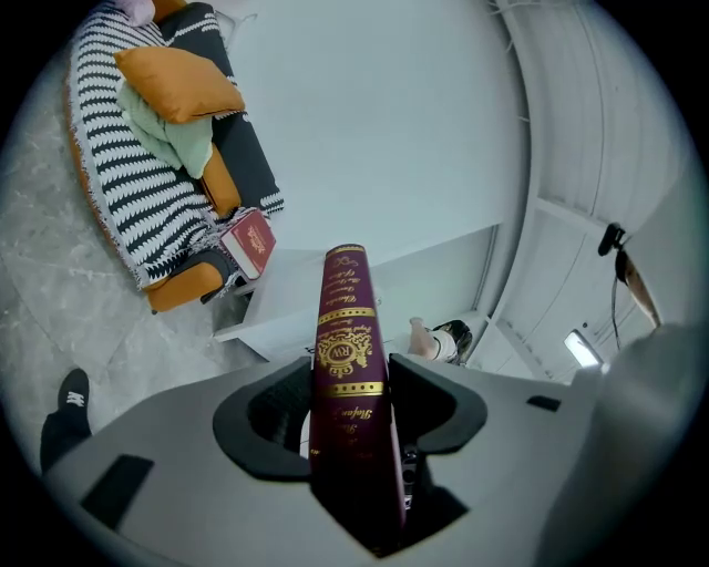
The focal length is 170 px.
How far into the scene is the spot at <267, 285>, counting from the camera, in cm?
111.1 cm
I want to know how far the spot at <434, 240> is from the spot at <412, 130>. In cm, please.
81.6 cm
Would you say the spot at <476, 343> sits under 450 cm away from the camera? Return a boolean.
true
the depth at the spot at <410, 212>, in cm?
108.5 cm
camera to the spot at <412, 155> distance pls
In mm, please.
870 mm
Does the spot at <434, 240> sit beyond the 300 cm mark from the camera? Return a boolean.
false
